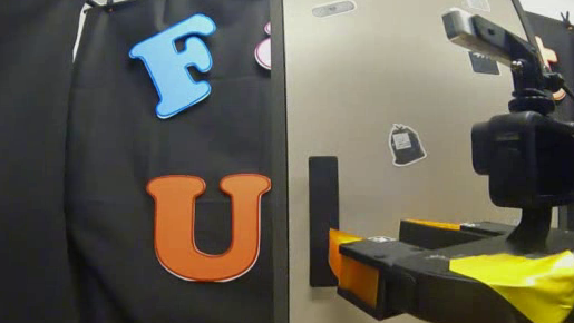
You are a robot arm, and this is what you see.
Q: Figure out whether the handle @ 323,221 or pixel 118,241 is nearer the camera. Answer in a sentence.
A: Of pixel 118,241 and the handle @ 323,221, nearest the camera position is the handle @ 323,221.
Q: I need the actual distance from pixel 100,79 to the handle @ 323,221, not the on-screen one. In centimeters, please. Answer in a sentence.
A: Between pixel 100,79 and the handle @ 323,221, the distance is 85.6 cm.
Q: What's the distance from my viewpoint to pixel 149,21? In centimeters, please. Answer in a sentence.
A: The camera sees pixel 149,21 at a depth of 95.5 cm.
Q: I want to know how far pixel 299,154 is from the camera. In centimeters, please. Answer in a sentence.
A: The distance from the camera to pixel 299,154 is 37.9 cm.
